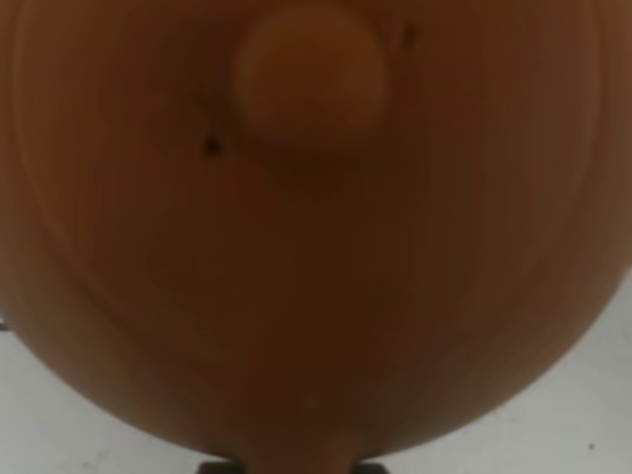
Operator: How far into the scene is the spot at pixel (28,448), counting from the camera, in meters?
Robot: It's about 0.185m away.
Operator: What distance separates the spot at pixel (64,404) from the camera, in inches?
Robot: Depth: 7.1in.
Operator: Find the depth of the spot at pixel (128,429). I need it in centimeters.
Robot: I'd estimate 18.2cm.
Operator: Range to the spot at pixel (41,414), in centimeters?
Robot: Depth: 18.3cm.
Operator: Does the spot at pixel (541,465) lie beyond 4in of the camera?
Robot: yes
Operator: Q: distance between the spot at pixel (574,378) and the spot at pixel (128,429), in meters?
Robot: Close to 0.080m.
